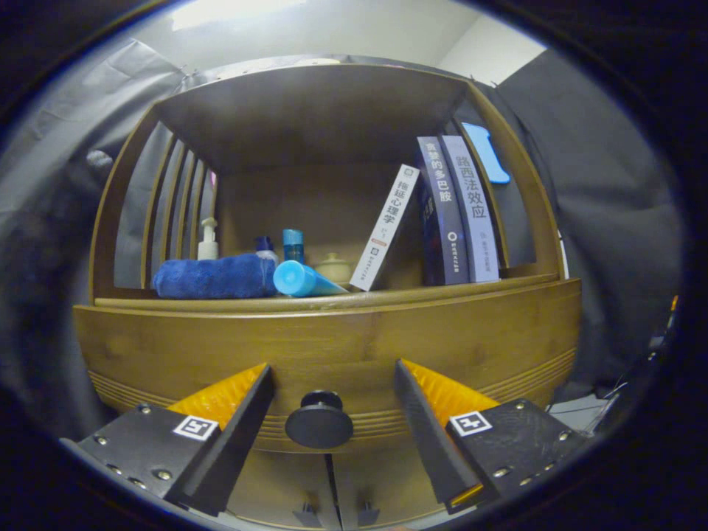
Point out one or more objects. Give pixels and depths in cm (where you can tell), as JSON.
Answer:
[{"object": "drawer knob", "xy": [319, 422]}, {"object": "countertop", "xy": [433, 297], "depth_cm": 18.1}, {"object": "rolled towel", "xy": [215, 276], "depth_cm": 26.7}]

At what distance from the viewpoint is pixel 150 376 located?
138 mm

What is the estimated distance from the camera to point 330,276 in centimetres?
42.4

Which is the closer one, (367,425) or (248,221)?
(367,425)

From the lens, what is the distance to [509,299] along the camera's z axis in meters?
0.18

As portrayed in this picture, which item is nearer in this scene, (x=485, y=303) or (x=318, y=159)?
(x=485, y=303)

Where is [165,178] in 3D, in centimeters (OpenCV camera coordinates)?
(-32.7, -18.5, 30.3)

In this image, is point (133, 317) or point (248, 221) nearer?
point (133, 317)

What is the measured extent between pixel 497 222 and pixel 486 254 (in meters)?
0.08

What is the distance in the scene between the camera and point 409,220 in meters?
0.56

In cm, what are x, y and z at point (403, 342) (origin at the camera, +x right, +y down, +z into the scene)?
(3.7, 6.4, 16.6)

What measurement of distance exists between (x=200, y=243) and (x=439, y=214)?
44.2cm

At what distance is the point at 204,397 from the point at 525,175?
0.39 meters

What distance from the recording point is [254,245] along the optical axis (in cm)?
52.2

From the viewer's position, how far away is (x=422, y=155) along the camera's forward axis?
0.34 metres

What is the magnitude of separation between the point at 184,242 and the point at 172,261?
0.15m

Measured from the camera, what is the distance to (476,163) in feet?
1.08

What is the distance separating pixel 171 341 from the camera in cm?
14.9
